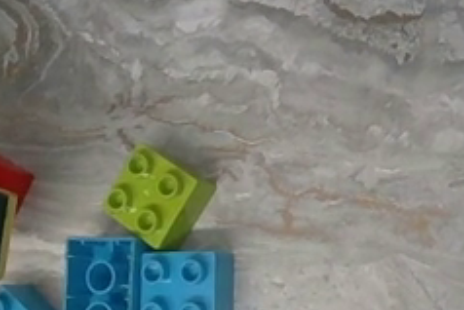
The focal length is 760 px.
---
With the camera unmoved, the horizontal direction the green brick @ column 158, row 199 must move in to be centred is right.
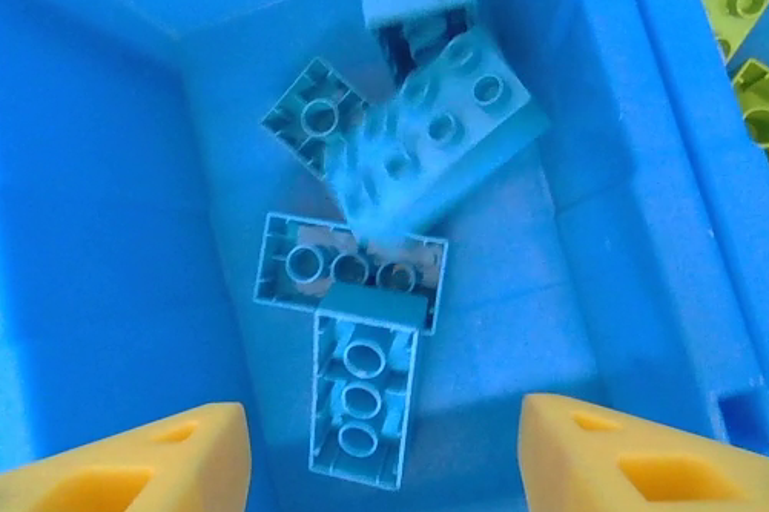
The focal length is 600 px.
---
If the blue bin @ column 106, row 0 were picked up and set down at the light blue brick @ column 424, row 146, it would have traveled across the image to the right.
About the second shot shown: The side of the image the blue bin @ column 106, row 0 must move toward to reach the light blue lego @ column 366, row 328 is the right.
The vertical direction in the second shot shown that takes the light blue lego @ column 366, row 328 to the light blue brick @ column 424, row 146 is up.
